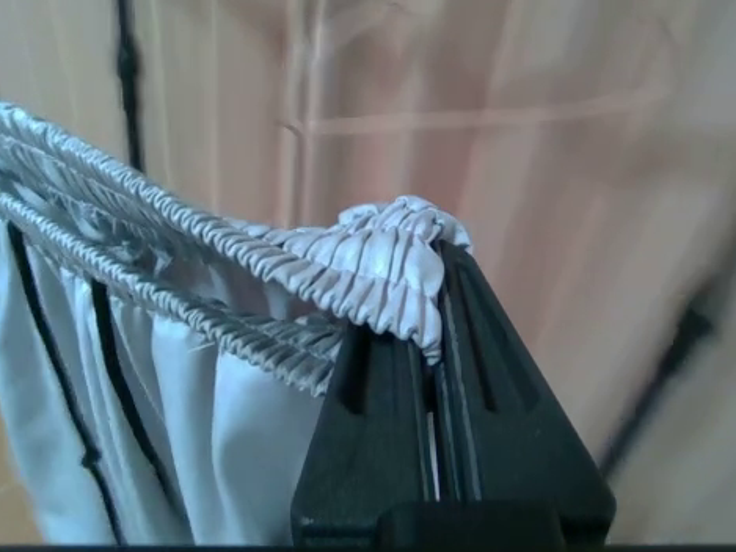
> How far does the camera sit from pixel (581, 218)?
71.6 cm
> If I drew a straight line from pixel (176, 121) to pixel (636, 389), how long would it be?
92.3 cm
> need distance pixel (276, 50) to pixel (581, 218)
52.6 cm
> Please compare pixel (176, 121) and pixel (276, 50) and say which is nearer to the camera.
pixel (276, 50)
> Work out how far pixel (691, 446) is from the camera's viewpoint.
84.9 cm
> How much distance separates the camera from pixel (672, 493)?
89.3 cm
> is pixel (209, 193) further away than 200 cm from cam
nope
> What's the length of the vector from pixel (691, 446) to pixel (209, 193)?
97.4 cm
